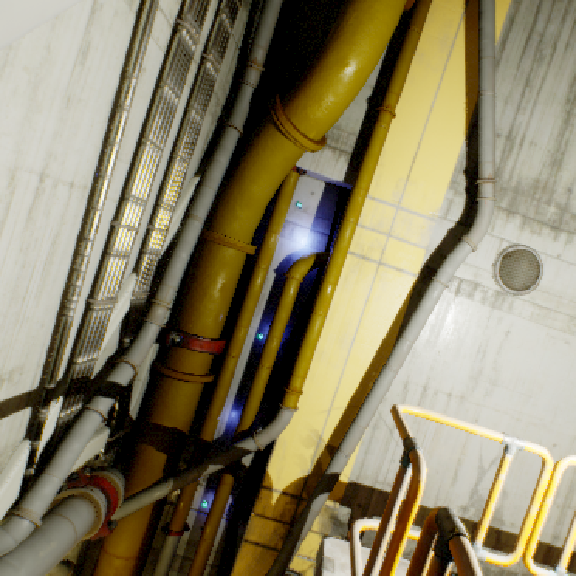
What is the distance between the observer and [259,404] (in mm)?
8207

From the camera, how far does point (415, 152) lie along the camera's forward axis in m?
7.77

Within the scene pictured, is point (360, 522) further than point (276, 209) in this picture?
No

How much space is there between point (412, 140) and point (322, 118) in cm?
167

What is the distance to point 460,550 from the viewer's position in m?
1.67

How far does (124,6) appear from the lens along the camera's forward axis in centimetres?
452

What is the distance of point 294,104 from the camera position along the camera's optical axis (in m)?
7.01

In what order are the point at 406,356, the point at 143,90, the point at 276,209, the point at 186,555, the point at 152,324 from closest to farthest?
1. the point at 143,90
2. the point at 152,324
3. the point at 406,356
4. the point at 276,209
5. the point at 186,555

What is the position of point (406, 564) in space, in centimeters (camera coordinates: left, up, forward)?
(-102, -236, 403)

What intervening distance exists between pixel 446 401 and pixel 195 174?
206 inches

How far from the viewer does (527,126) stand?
7.58m

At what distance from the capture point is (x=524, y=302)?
7628mm

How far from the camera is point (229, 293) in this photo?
8056mm

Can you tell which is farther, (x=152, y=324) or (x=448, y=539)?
(x=152, y=324)

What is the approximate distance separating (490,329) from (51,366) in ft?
20.0

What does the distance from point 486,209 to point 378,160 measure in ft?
5.93

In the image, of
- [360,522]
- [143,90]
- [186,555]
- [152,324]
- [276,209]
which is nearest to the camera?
[360,522]

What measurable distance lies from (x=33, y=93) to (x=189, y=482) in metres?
5.91

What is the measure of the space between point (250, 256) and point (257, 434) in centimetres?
290

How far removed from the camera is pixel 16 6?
5.27 ft

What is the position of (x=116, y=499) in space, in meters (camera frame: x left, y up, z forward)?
(2.13, -2.72, 6.68)

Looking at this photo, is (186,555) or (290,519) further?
(186,555)

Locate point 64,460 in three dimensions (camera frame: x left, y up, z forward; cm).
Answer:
(228, -182, 554)
